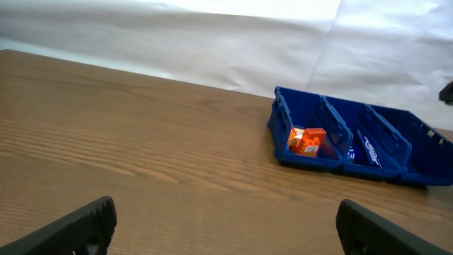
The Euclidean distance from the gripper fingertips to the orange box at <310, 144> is 32 cm.
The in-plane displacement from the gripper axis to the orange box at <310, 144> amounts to 13 cm right and 12 cm down.
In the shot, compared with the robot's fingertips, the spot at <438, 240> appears lower.
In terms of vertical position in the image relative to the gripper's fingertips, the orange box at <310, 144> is further up.
